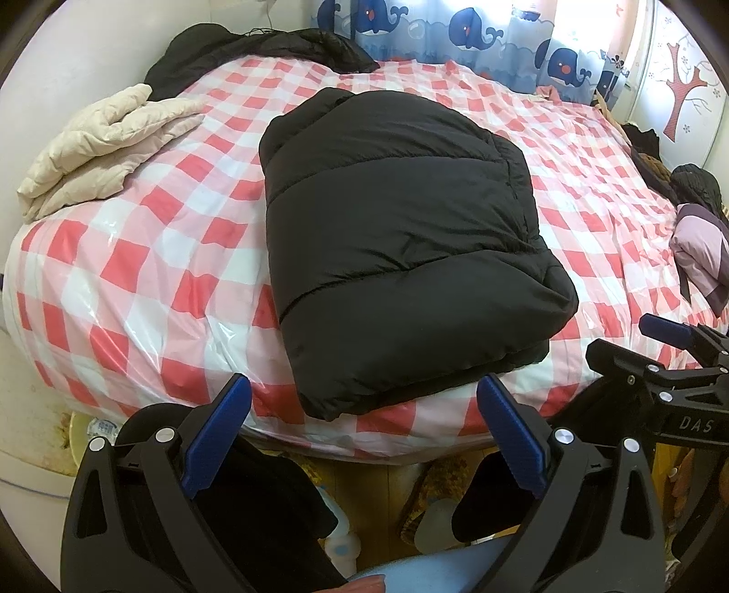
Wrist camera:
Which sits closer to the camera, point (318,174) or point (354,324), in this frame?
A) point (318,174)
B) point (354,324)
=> B
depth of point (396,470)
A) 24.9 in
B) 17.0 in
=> A
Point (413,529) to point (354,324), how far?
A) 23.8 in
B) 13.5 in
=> A
